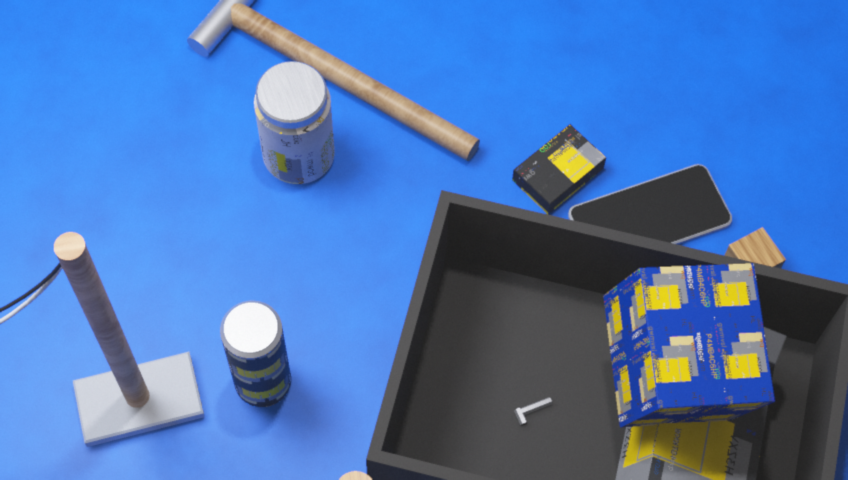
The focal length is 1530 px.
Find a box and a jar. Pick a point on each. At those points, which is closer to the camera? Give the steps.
Box: at (688, 345), depth ~ 124.6 cm
Jar: at (294, 122), depth ~ 140.7 cm
Comparison: 124.6 < 140.7
Closer: box
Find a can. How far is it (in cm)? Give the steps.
Position in the image: (256, 353)
Edge pixels: (227, 359), (285, 348)
Size in pixels = sqrt((285 - 227)**2 + (359 - 348)**2) = 59 px
Physical size ~ 5.0 cm
Distance from the camera = focal length * physical size / size in pixels = 1530 * 5.0 / 59 = 129.7 cm
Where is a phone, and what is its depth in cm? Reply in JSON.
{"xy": [661, 207], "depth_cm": 150.3}
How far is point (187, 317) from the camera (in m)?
1.45
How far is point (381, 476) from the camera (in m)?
1.31
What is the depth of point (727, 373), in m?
1.25
